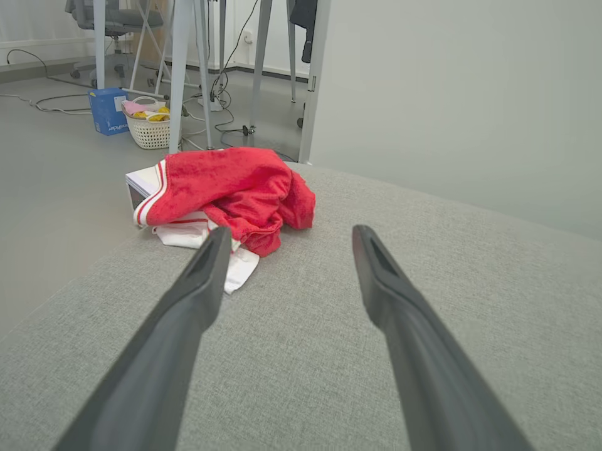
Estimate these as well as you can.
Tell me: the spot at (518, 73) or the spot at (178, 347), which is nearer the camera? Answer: The spot at (178, 347).
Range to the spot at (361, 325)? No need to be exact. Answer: 26 cm.
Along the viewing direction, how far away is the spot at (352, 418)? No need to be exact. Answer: 20 cm.
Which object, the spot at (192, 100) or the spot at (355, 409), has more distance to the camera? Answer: The spot at (192, 100).
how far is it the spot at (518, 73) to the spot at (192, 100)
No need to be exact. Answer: 190 cm.
